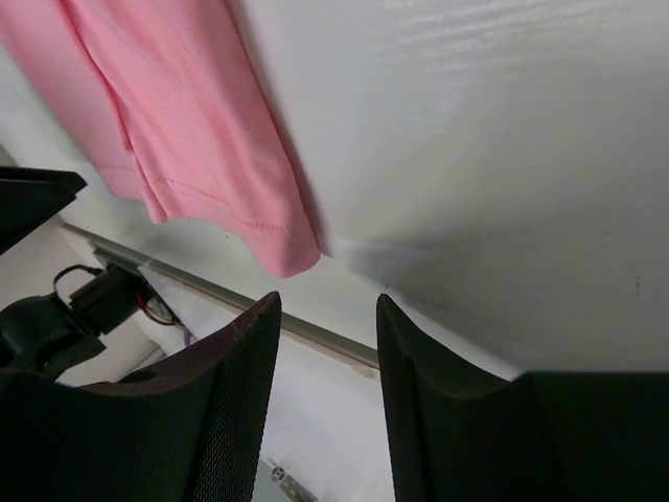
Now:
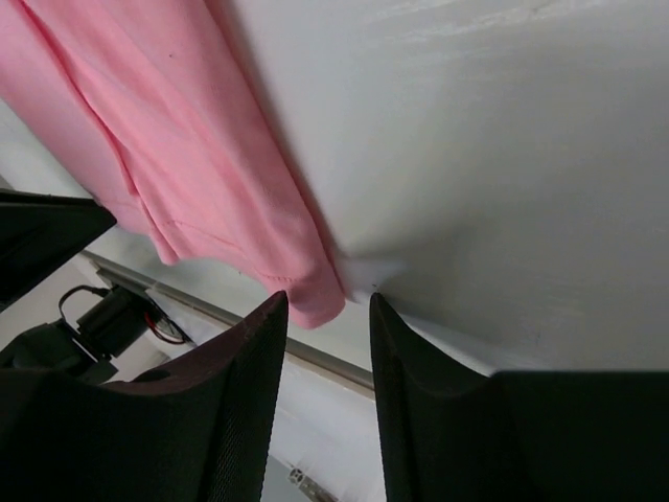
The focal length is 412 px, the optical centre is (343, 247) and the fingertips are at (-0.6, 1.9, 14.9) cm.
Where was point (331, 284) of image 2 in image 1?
[306, 232]
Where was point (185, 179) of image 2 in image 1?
[176, 130]
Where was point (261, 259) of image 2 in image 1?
[242, 205]
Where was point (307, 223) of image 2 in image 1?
[285, 167]
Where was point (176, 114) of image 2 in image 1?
[169, 59]
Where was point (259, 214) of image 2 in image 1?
[241, 157]
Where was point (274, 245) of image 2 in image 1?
[254, 189]
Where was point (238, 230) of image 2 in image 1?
[222, 179]
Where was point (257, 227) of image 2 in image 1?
[239, 171]
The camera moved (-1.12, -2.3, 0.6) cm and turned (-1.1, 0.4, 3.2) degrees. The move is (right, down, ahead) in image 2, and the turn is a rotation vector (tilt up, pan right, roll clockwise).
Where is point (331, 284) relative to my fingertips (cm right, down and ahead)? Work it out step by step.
Match in image 1: (306, 232)
Lens distortion: small
Without the rotation = (306, 232) rotated by (1.1, -0.4, -3.2) degrees = (302, 226)
Shift in y = 226 - 284 = -58 px
Pixels from centre = 226 - 247 = -21 px
Depth = (focal length * move down - pixels from centre * move ahead) / shift = (412 * (-2.3) - (-21) * 0.6) / (-58) = (-947.6 - (-12.6)) / (-58) = -935 / (-58) = 16.1 cm
Right of the camera = (x - centre x) * depth / focal length = (331 - 343) * 16.1 / 412 = -0.5 cm
Down from the camera = (y - centre y) * depth / focal length = (284 - 247) * 16.1 / 412 = 1.4 cm
From the fingertips = (right, down, depth) - fingertips = (-0.5, 1.4, 16.1) - (-0.6, 1.9, 14.9) = (0.1, -0.5, 1.2) cm
Between the fingers? maybe
